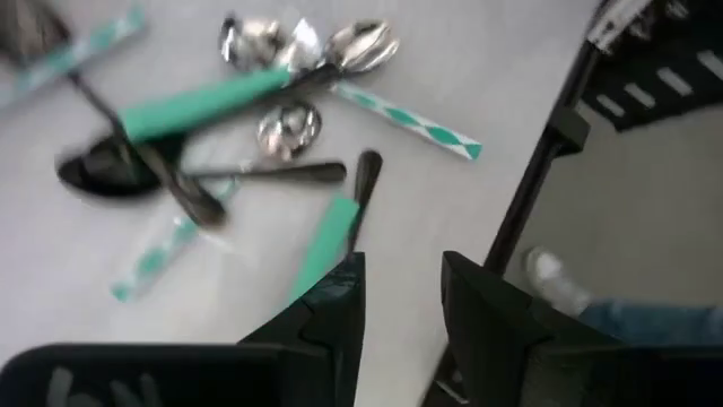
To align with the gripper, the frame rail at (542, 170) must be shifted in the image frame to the left.
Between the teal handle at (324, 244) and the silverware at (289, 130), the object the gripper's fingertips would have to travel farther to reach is the silverware.
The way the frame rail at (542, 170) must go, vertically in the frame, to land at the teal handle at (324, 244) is down.
